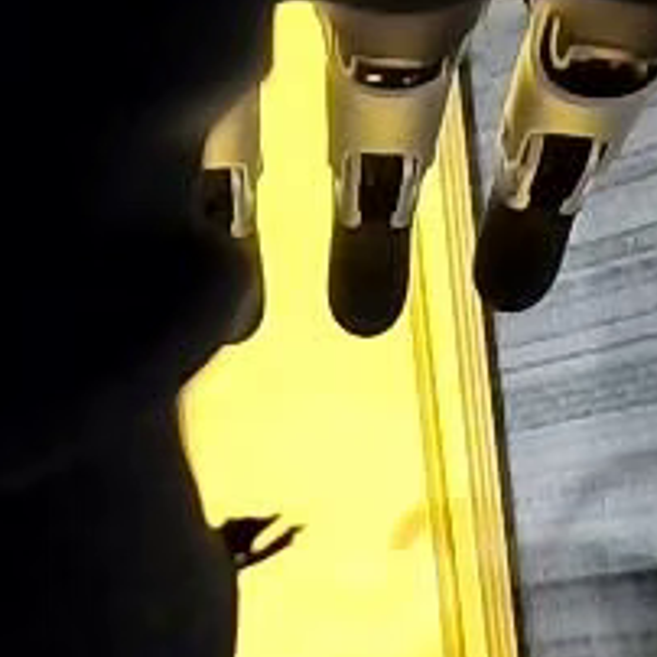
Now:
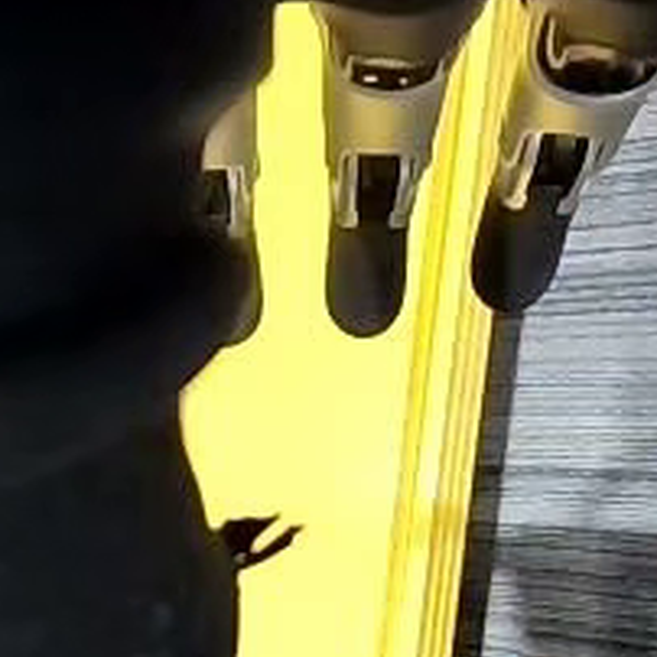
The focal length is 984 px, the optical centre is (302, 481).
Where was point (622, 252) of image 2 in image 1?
[594, 354]
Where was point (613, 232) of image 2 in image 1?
[580, 336]
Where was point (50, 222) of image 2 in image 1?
on the gripper
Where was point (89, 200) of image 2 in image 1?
on the gripper
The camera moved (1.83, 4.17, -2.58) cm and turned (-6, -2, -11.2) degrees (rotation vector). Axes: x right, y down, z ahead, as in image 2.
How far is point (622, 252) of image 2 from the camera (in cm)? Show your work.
Same point in image 1: (594, 354)
Lens distortion: small
Without the rotation = (594, 354) rotated by (6, 2, 11.2) degrees = (667, 311)
Shift in y = 311 - 252 = 59 px
Pixels from centre = 311 - 481 = -170 px
Depth = (focal length * move down - pixels from centre * move ahead) / shift = (984 * 4.17 - (-170) * (-2.58)) / 59 = (4103.28 - 438.6) / 59 = 3664.68 / 59 = 62.1 cm
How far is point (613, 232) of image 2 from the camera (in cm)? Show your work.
Same point in image 1: (580, 336)
Lens distortion: small
Without the rotation = (580, 336) rotated by (6, 2, 11.2) degrees = (657, 290)
Shift in y = 290 - 232 = 58 px
Pixels from centre = 290 - 481 = -191 px
Depth = (focal length * move down - pixels from centre * move ahead) / shift = (984 * 4.17 - (-191) * (-2.58)) / 58 = (4103.28 - 492.78) / 58 = 3610.5 / 58 = 62.2 cm
